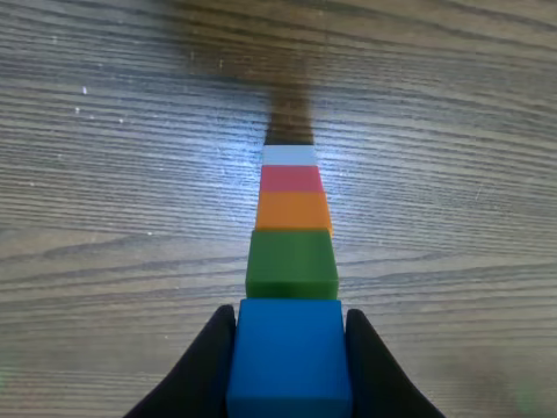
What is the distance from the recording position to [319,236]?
0.115 m

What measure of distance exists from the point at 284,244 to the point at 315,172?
0.053 metres

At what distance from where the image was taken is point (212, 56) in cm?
17.3

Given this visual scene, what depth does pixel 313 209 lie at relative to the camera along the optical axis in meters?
0.128

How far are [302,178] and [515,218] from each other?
0.144 meters

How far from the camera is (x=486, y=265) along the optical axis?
0.231 meters

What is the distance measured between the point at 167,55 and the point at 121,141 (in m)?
0.049

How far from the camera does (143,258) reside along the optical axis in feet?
0.740

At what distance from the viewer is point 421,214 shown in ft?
0.697

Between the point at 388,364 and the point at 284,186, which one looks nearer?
the point at 388,364

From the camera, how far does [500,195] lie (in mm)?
207

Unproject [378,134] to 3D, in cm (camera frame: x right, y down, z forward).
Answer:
(5.0, -3.8, 19.0)

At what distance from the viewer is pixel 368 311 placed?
24.8 centimetres

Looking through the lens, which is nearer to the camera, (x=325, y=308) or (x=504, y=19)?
(x=325, y=308)

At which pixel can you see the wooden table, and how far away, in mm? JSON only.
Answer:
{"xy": [36, 116], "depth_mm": 185}

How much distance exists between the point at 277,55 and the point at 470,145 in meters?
0.108

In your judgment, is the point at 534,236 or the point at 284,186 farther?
the point at 534,236

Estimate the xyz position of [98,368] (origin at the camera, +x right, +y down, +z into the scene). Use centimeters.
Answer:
(-12.8, 11.4, 27.1)
